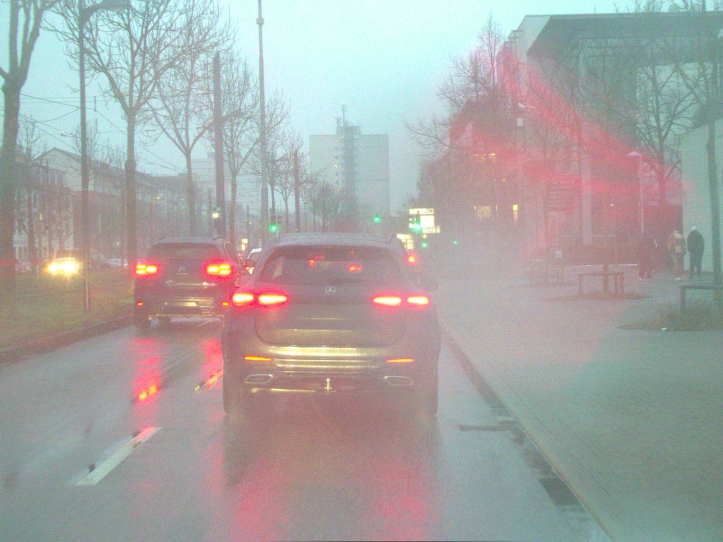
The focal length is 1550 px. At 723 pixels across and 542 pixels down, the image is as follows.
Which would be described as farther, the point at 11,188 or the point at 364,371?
the point at 11,188

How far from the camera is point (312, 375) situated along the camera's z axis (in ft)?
40.6

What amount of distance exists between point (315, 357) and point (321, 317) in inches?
12.7

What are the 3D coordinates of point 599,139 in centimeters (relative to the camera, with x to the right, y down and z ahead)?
(589, -323, 3826)

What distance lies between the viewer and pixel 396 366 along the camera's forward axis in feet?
40.4

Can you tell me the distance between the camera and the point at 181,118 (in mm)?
50993

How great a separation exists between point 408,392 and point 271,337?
1.17m

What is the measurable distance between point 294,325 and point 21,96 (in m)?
14.6

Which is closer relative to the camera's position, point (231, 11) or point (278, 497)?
point (278, 497)

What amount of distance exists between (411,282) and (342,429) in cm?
129

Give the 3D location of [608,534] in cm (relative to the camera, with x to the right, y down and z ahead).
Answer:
(128, 136, 802)

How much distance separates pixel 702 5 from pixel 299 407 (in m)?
15.1

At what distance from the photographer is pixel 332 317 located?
40.7ft

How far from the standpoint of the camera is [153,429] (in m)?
12.4

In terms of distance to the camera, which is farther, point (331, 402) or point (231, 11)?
point (231, 11)

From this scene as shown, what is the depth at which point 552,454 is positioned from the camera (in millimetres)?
11143

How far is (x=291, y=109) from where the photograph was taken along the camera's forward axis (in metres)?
12.3

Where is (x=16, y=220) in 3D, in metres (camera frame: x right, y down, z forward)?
(-5.68, -0.83, 25.54)

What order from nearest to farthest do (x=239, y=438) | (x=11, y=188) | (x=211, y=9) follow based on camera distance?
(x=239, y=438)
(x=11, y=188)
(x=211, y=9)

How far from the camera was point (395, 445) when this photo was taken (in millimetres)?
12333

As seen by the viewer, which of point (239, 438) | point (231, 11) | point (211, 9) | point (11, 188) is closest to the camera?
point (239, 438)

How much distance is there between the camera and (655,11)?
25.7 metres

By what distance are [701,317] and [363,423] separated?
12811 mm
